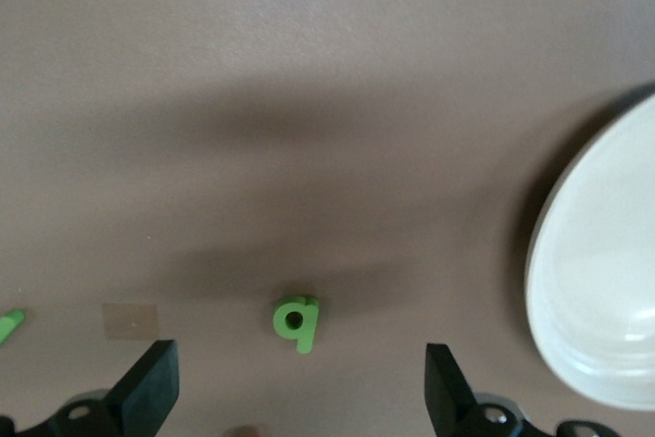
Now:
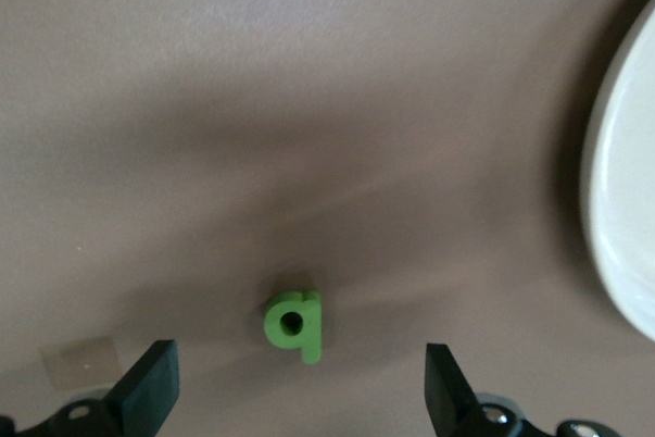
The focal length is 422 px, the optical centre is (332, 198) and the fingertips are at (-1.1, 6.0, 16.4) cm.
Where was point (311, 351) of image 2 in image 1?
[304, 343]
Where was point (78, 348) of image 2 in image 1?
[130, 309]
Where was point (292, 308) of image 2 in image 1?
[296, 308]
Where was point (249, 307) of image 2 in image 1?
[263, 300]
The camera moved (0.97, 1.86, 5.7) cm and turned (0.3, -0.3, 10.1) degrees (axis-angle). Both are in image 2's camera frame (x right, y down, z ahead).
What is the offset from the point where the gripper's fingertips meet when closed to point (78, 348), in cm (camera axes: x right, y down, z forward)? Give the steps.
Same point in image 1: (130, 309)
Lens distortion: small
Corrected for the turn = (130, 309) rotated by (-0.3, 0.3, -10.1) degrees = (155, 345)
Shift in x = 155 - 78 = 77 px
Pixels from centre = 155 - 332 = -177 px
Depth = (focal length · move right - pixels from centre · move ahead) / shift = (422 · 0.97 - (-177) · 5.7) / 77 = (409.34 - (-1008.9)) / 77 = 1418.24 / 77 = 18.4 cm
Right of the camera = (x - centre x) · depth / focal length = (78 - 332) · 18.4 / 422 = -11.1 cm
Down from the camera = (y - centre y) · depth / focal length = (348 - 198) · 18.4 / 422 = 6.5 cm
From the fingertips = (right, down, depth) - fingertips = (-11.1, 6.5, 18.4) - (-1.1, 6.0, 16.4) = (-10.0, 0.5, 2.0) cm
Would the fingertips close on that exact spot? no
